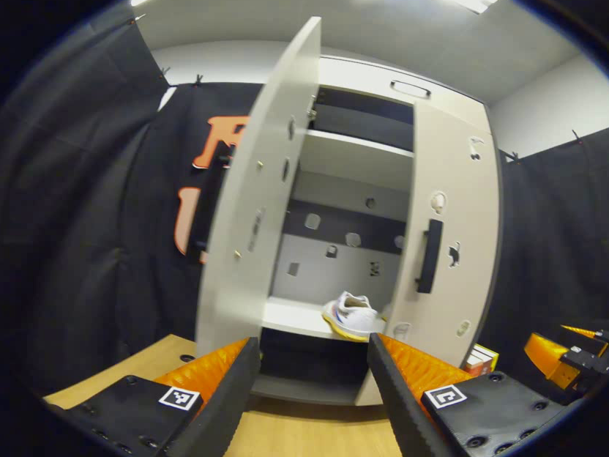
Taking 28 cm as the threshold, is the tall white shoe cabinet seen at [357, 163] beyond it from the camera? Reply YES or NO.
YES
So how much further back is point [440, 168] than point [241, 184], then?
22.0 cm
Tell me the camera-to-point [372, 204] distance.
71.0 cm
